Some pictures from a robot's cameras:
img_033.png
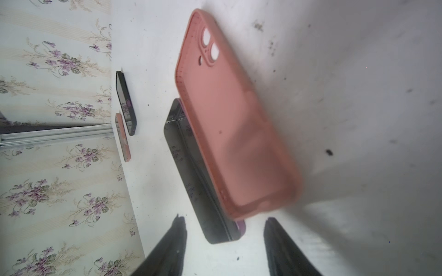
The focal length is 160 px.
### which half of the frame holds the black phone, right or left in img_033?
left

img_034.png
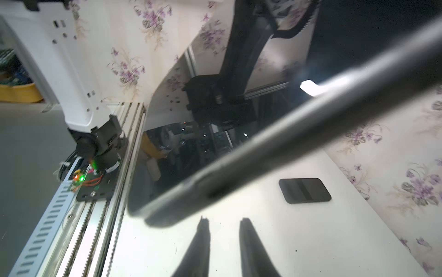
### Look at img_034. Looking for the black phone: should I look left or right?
right

